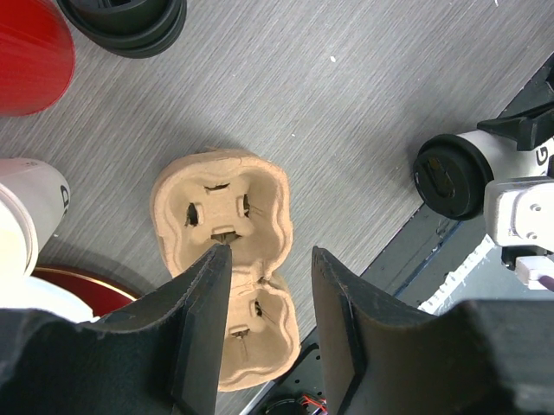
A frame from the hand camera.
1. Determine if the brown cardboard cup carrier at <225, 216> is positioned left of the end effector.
Yes.
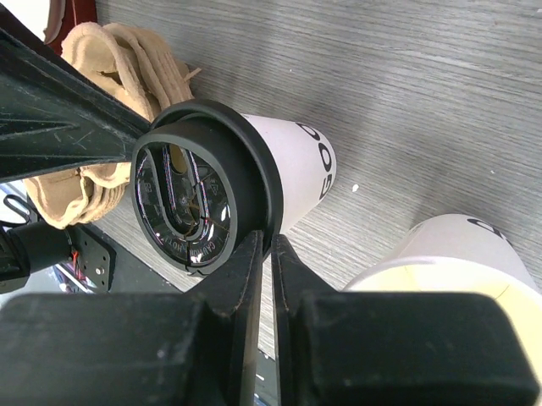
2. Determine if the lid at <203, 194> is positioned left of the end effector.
Yes.
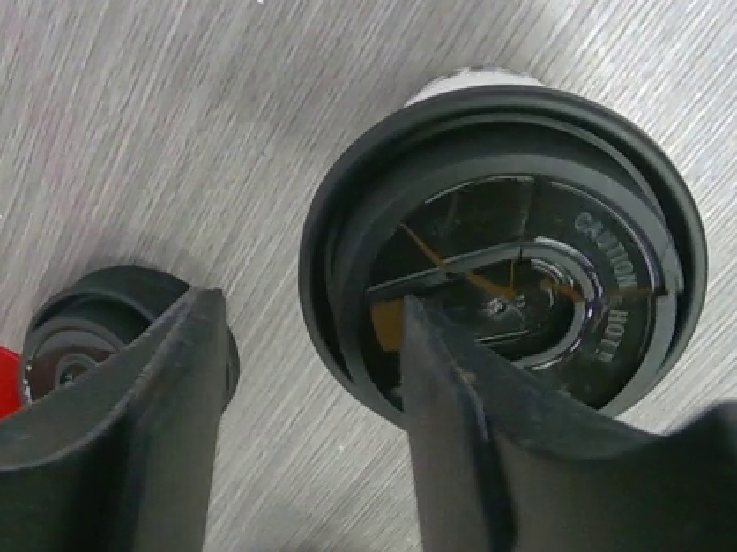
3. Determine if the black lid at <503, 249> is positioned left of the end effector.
No.
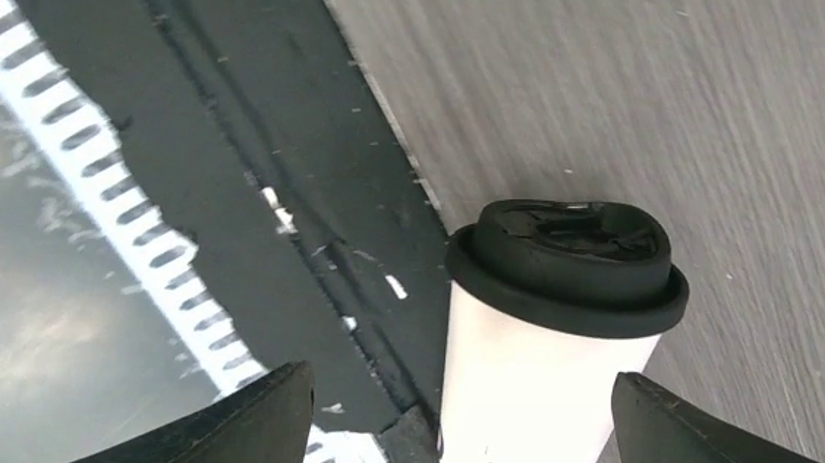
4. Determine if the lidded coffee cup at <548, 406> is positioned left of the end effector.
No.
